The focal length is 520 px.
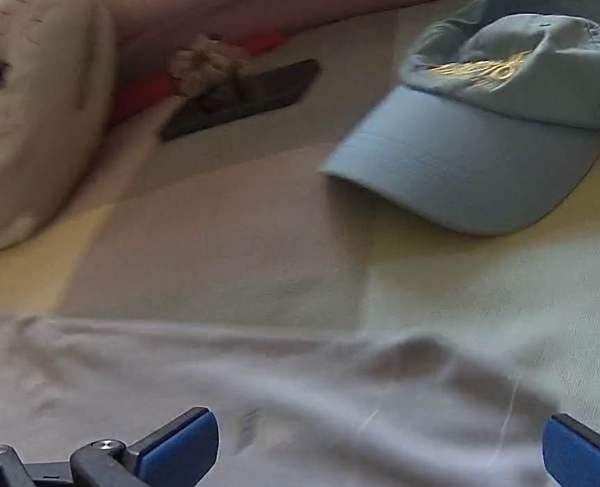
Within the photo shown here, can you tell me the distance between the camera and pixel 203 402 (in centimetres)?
23.6

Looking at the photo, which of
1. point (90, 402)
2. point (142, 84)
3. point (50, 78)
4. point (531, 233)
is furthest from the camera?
point (142, 84)

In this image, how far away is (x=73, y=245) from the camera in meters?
0.412

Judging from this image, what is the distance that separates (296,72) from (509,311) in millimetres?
320

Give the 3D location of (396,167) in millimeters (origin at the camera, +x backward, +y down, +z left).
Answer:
(-259, -39, -48)

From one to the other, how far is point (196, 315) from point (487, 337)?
0.515ft

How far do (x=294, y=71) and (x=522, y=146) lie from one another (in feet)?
0.863

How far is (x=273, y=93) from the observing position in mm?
436

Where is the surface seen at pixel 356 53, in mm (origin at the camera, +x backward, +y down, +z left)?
(-459, -178, -48)

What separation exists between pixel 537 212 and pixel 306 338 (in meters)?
0.130

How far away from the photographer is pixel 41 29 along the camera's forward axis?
47.6cm

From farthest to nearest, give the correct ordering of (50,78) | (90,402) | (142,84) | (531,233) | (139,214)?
1. (142,84)
2. (50,78)
3. (139,214)
4. (90,402)
5. (531,233)

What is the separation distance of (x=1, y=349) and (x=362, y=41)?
1.372 ft

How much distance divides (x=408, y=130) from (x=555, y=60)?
92mm

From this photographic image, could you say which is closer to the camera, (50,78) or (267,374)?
(267,374)

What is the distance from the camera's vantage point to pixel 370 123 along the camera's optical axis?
302 mm

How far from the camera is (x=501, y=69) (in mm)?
267

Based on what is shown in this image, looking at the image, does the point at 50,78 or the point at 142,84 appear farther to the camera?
the point at 142,84

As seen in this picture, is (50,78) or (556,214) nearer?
(556,214)

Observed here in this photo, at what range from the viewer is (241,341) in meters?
0.254

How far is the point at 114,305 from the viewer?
32.3cm

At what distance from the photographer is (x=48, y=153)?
0.458 meters

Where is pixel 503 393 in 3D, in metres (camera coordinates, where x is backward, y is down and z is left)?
(-0.181, 0.057, -0.077)
